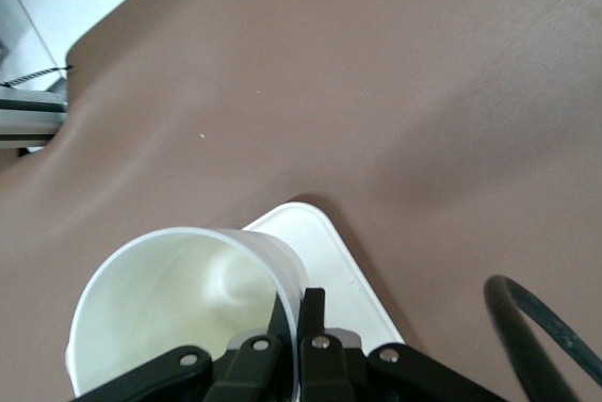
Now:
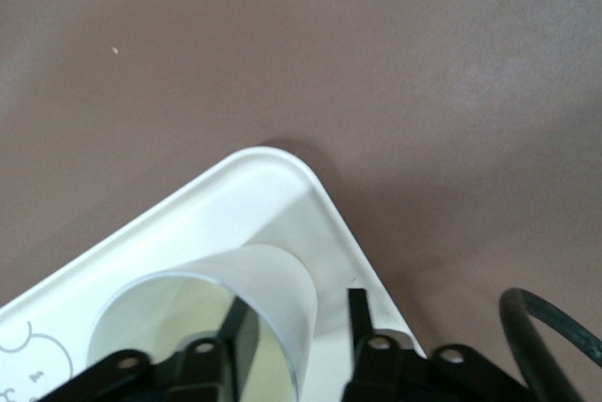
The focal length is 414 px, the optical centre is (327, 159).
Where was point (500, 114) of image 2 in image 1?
[446, 185]
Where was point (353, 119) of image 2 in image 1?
[354, 186]
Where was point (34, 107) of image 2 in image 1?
[149, 170]
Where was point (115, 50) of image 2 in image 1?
[202, 136]
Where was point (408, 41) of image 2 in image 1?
[388, 137]
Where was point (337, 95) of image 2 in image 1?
[344, 170]
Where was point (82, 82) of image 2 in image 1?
[180, 156]
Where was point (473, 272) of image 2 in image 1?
[430, 284]
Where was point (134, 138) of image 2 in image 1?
[214, 192]
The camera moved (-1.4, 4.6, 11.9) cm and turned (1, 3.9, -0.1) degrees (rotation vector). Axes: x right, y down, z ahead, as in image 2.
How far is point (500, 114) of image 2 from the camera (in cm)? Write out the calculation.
Match in image 1: (446, 185)
Lens distortion: small
Without the rotation = (446, 185) rotated by (-1, -3.9, 0.1) degrees = (416, 192)
Shift in x = 416 − 500 = -84 px
Pixels from centre = 416 − 327 = 89 px
Depth = (focal length × move right − pixels from centre × move ahead) / shift = (414 × (-1.4) − 89 × 11.9) / (-84) = (-579.6 − 1059.1) / (-84) = -1638.7 / (-84) = 19.5 cm
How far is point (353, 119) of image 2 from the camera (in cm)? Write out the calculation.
Match in image 1: (354, 186)
Lens distortion: small
Without the rotation = (354, 186) rotated by (-1, -3.9, 0.1) degrees = (326, 193)
Shift in y = 193 − 119 = 74 px
Pixels from centre = 193 − 159 = 34 px
Depth = (focal length × move down − pixels from centre × move ahead) / shift = (414 × 4.6 − 34 × 11.9) / 74 = (1904.4 − 404.6) / 74 = 1499.8 / 74 = 20.3 cm
